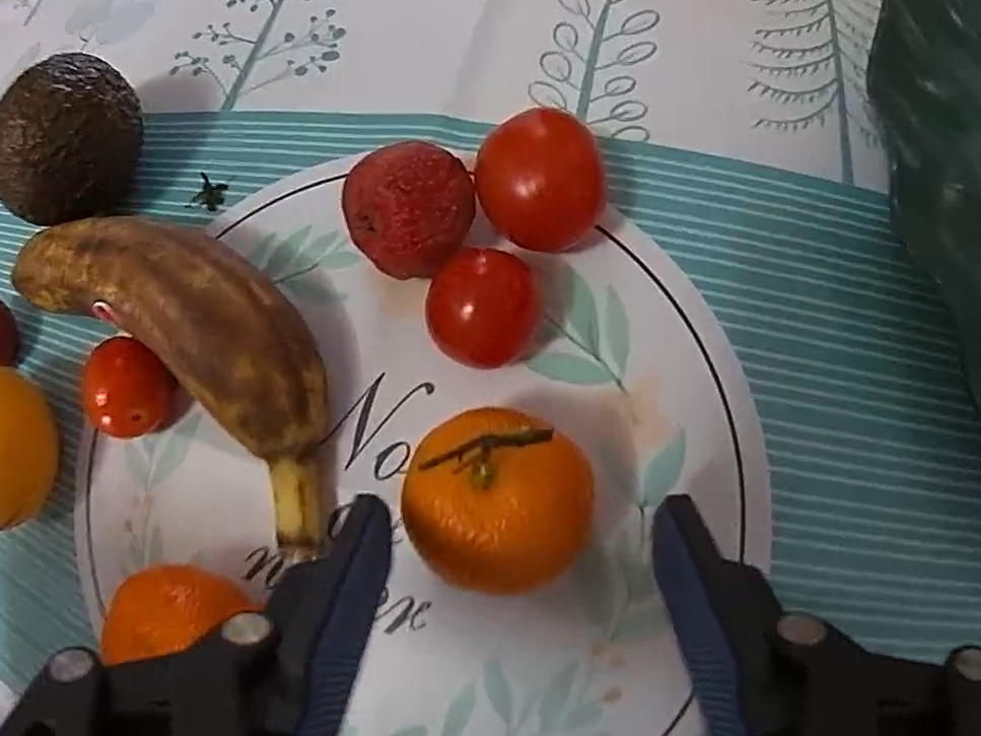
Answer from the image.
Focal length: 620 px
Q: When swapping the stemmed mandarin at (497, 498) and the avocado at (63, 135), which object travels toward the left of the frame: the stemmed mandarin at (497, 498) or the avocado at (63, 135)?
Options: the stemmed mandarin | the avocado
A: the stemmed mandarin
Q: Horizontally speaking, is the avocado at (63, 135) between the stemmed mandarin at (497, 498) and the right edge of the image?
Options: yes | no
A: no
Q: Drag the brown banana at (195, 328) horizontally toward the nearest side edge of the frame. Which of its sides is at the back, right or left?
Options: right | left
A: right
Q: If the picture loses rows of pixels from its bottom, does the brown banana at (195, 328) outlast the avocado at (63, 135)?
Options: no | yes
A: no
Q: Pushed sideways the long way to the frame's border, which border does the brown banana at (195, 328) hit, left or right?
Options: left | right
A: right
